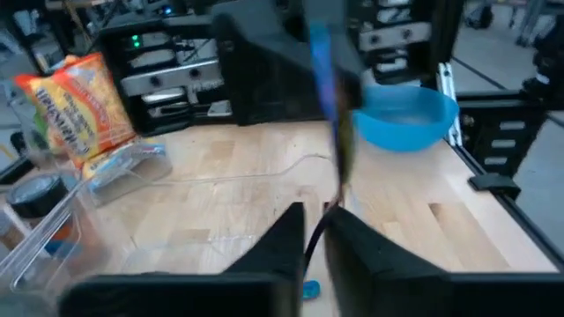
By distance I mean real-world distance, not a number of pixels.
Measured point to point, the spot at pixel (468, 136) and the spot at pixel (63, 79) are 0.724 m apart.
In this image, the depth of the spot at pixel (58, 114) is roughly 0.379 m.
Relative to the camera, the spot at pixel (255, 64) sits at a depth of 0.138 m.
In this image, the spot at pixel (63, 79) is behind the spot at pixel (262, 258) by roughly 0.312 m.
